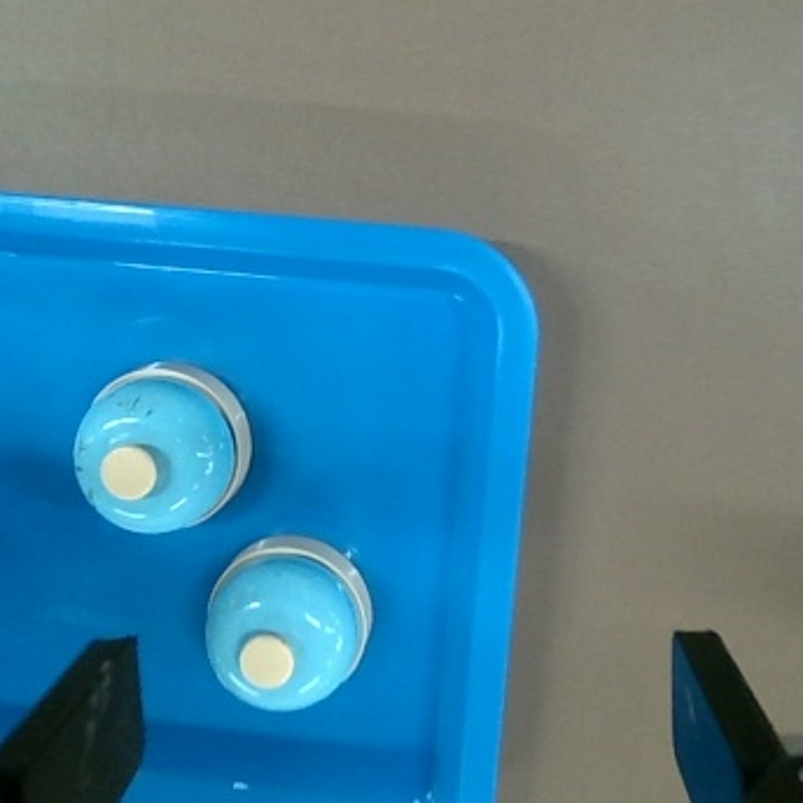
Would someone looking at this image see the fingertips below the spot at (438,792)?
No

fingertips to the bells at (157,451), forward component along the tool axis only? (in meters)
0.159 meters

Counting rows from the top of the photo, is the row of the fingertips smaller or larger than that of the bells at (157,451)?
Larger

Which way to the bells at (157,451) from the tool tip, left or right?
Left

